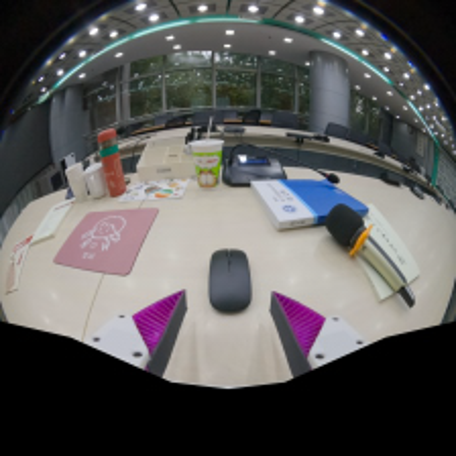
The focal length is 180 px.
Width-wise, the mouse at [231, 288] comes in at 2.0 inches.
